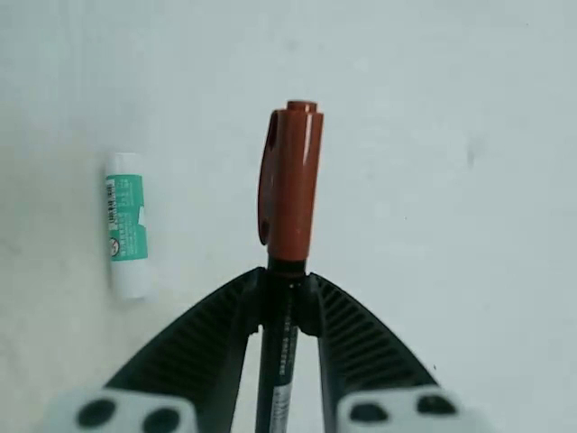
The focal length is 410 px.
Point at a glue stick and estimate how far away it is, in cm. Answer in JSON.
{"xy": [124, 167], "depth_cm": 25.2}
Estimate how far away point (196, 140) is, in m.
0.269
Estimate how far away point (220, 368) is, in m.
0.089
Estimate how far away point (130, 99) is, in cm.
26.1
